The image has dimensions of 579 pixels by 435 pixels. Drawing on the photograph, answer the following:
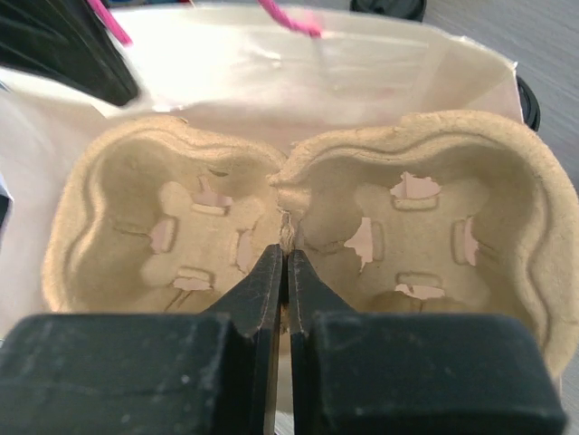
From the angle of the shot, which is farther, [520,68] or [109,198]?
[520,68]

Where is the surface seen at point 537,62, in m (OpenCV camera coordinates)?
(0.291, -0.183, 0.414)

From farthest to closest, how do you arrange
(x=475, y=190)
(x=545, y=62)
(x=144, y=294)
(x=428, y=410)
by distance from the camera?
1. (x=545, y=62)
2. (x=144, y=294)
3. (x=475, y=190)
4. (x=428, y=410)

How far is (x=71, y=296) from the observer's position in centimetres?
15.3

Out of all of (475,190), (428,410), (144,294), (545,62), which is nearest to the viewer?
(428,410)

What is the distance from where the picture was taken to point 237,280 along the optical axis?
18.6 cm

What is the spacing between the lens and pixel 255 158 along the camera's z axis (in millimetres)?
156

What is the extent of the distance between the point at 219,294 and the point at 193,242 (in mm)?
31

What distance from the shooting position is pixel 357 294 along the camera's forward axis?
17.6 cm

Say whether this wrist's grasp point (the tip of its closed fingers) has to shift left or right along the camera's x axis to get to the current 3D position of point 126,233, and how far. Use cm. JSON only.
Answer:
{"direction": "left", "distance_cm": 7.9}

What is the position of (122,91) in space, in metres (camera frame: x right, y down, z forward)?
(-0.073, -0.055, 0.153)

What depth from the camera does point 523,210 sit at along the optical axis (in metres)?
0.139

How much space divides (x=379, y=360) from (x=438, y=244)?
155 mm

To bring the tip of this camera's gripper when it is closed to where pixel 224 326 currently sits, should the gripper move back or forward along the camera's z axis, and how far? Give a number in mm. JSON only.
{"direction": "back", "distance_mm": 110}

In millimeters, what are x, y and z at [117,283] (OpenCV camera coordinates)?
(-86, 32, 173)

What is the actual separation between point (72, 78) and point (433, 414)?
0.559 ft

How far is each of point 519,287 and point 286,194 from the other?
0.330 ft

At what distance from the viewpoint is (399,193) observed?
0.568ft

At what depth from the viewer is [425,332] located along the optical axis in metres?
0.034

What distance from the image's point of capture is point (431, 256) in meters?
0.174

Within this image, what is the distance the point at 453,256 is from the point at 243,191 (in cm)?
10.7

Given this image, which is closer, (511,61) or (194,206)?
(194,206)

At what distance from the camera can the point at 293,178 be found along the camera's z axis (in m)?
0.142

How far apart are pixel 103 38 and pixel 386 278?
0.161 m

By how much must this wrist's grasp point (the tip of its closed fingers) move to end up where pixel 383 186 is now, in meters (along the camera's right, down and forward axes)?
(0.045, -0.032, 0.014)

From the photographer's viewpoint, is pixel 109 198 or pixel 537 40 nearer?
pixel 109 198

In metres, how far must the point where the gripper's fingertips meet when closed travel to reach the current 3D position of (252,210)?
0.041
